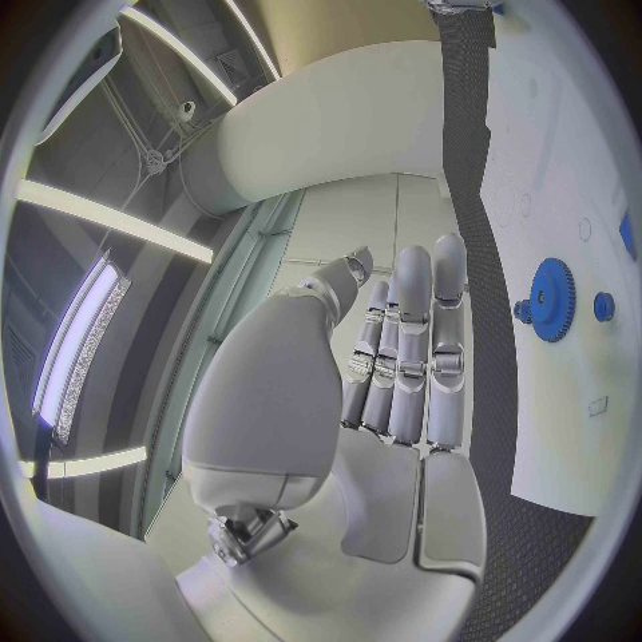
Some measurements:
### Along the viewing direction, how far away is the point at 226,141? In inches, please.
It's 41.9 inches away.

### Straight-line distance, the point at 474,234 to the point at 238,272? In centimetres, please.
Somewhere around 217.5 centimetres.

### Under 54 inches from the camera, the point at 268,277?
No.

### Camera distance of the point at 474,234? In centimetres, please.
It's about 27.4 centimetres away.

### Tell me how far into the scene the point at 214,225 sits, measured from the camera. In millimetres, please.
Its depth is about 1812 millimetres.

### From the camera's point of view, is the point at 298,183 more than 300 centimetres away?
No.

